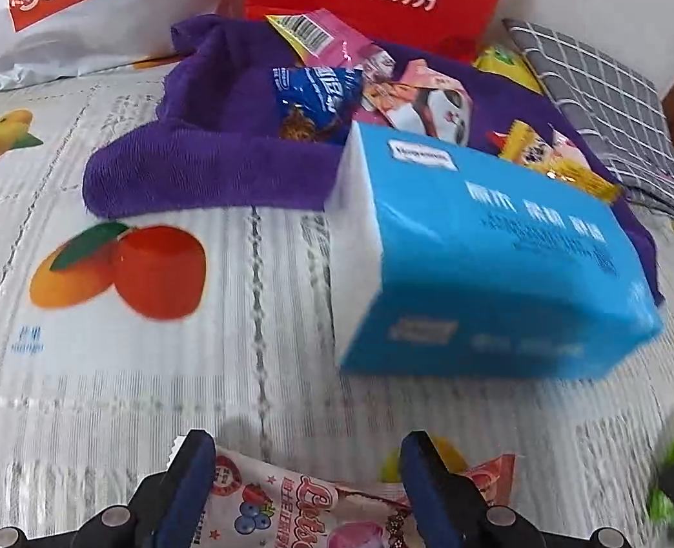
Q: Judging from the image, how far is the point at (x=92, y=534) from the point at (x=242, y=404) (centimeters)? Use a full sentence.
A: A straight line from the point at (x=92, y=534) to the point at (x=242, y=404) would be 8.0 cm long.
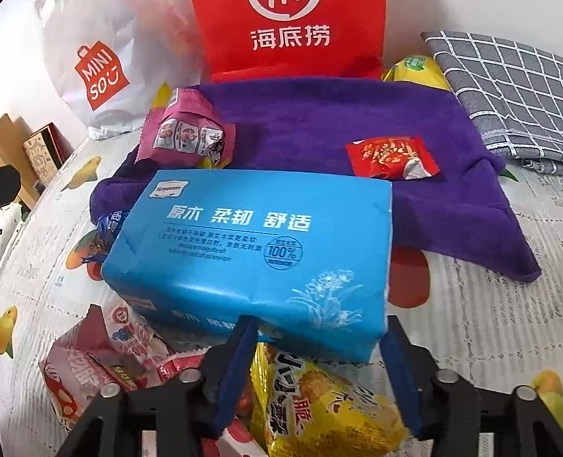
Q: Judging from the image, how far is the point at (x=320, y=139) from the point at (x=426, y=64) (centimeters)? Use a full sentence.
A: A straight line from the point at (x=320, y=139) to the point at (x=426, y=64) would be 19.4 cm long.
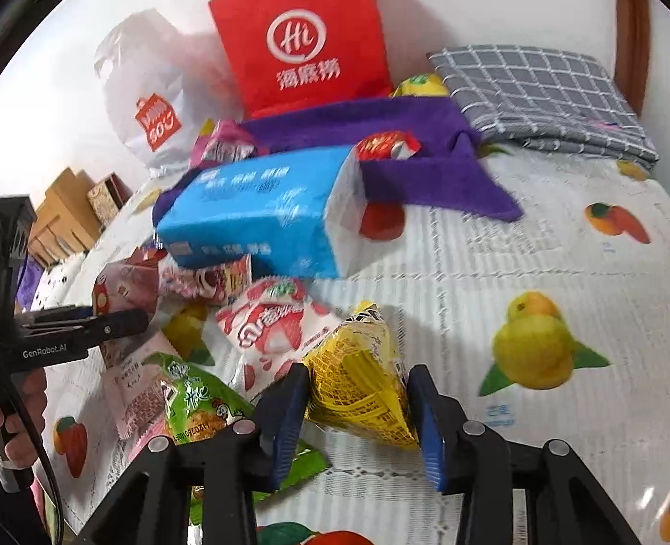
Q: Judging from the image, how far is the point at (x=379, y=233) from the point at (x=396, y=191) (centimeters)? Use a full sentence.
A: A straight line from the point at (x=379, y=233) to the point at (x=396, y=191) would be 4.2 cm long.
